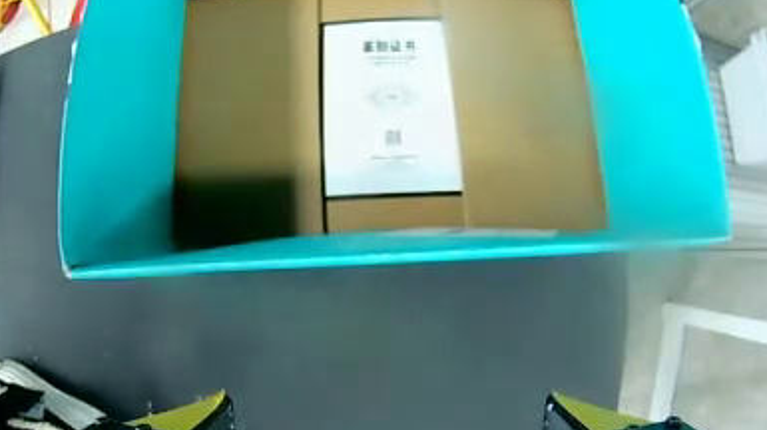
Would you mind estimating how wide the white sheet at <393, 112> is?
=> 11.3 cm
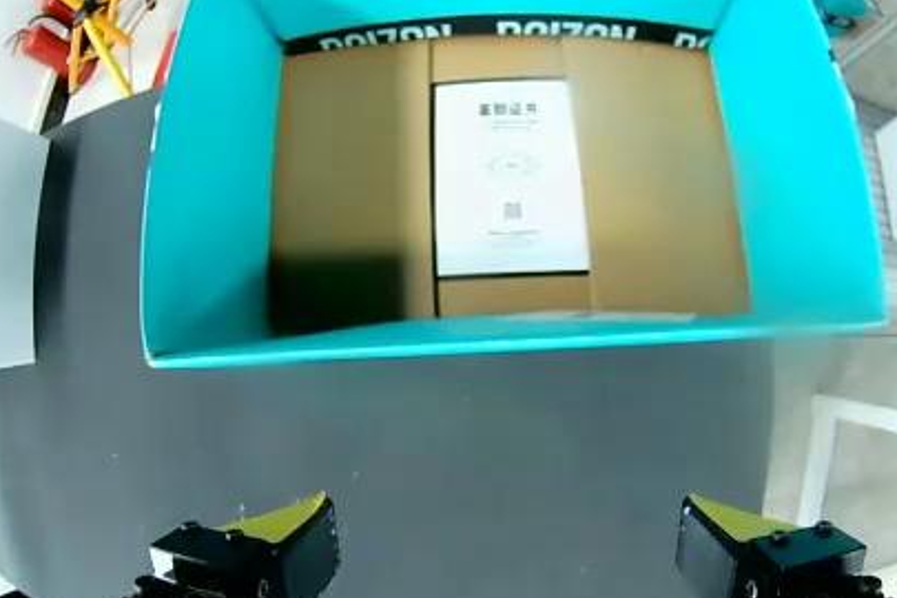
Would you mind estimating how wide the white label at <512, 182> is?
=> 11.4 cm
